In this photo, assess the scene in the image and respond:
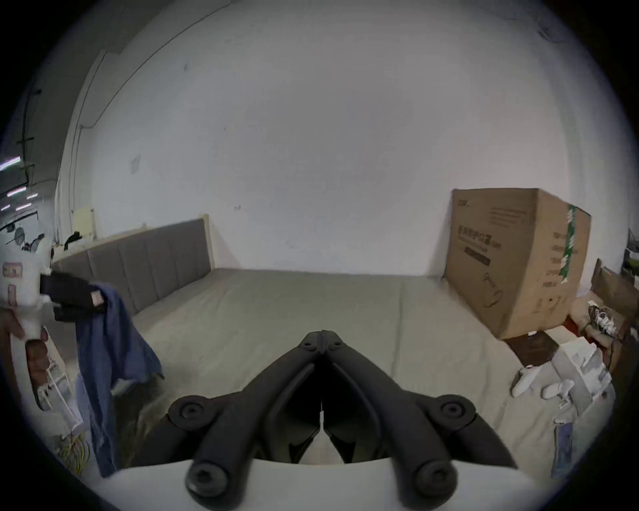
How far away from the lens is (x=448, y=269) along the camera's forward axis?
2.974ft

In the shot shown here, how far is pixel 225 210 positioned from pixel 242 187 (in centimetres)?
19.3

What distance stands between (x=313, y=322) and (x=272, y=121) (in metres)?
1.080

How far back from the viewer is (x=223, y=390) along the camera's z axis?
0.340 metres

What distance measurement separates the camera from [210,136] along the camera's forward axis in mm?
986

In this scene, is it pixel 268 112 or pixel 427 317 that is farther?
pixel 268 112

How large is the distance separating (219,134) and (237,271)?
93.5 centimetres

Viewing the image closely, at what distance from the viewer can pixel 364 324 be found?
23.88 inches

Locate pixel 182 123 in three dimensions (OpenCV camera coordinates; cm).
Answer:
(-107.8, -104.8, 98.4)

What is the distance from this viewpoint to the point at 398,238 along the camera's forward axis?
968 millimetres

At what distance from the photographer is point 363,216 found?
0.973 m

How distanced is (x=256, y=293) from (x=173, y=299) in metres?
0.454

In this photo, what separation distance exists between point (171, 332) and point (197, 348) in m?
0.172

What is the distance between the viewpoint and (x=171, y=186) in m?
1.153

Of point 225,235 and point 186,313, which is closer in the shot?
point 186,313

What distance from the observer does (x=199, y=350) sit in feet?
1.506

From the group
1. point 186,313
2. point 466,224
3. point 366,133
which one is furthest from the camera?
point 366,133

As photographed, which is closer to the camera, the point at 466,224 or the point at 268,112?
the point at 466,224

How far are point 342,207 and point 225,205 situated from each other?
0.747 metres

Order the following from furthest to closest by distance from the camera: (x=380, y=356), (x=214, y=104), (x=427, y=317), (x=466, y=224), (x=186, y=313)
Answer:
(x=214, y=104) > (x=466, y=224) > (x=186, y=313) > (x=427, y=317) > (x=380, y=356)

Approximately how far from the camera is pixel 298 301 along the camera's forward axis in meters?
0.778

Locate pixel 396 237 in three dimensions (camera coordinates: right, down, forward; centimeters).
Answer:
(41.8, -9.9, 96.9)

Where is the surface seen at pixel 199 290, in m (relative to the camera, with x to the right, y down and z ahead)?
(-0.641, 0.185, 0.871)
